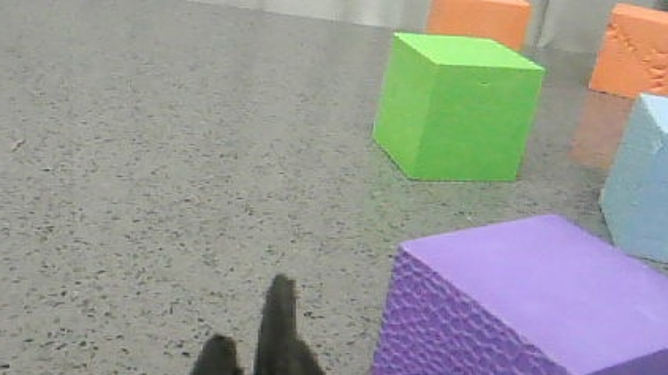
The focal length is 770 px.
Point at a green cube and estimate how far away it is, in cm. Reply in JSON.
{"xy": [456, 106], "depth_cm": 38.7}
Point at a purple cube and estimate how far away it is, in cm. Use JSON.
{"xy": [540, 372], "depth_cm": 16.8}
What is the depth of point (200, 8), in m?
0.711
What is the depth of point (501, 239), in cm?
21.2
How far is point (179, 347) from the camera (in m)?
0.249
